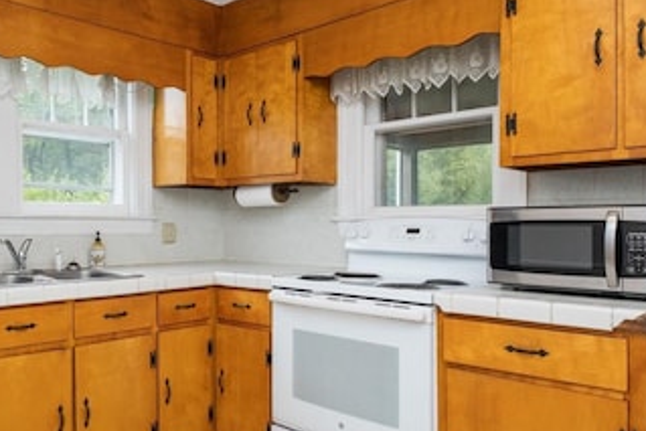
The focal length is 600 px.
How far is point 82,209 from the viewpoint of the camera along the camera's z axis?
316cm

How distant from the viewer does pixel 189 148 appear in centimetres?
341

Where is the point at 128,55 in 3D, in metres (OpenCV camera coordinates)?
(-1.04, -0.85, 3.09)

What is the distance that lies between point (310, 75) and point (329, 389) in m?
1.59

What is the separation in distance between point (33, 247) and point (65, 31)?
1.10 meters

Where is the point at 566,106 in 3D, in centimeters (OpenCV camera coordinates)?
(84, -39, 240)

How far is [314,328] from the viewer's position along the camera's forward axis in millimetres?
2674

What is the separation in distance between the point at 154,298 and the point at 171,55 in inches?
55.1

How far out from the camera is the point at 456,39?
270 cm

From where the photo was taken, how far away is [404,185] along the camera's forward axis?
10.7ft

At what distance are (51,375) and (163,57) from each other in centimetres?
182

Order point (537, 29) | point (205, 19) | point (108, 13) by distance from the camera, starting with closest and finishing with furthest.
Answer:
1. point (537, 29)
2. point (108, 13)
3. point (205, 19)

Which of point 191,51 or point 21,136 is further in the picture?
point 191,51

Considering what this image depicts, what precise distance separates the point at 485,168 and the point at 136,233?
1.90m

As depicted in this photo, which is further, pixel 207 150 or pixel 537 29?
pixel 207 150

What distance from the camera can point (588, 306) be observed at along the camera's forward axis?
204 cm

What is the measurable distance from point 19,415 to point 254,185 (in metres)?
1.76

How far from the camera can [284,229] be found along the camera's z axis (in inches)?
144

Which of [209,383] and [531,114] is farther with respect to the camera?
[209,383]

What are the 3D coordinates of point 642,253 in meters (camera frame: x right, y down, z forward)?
(0.97, 0.12, 2.12)

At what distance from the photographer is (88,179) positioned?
3.26 metres

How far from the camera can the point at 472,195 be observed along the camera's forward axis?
9.77 ft

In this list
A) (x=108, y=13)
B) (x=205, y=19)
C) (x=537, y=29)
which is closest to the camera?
(x=537, y=29)
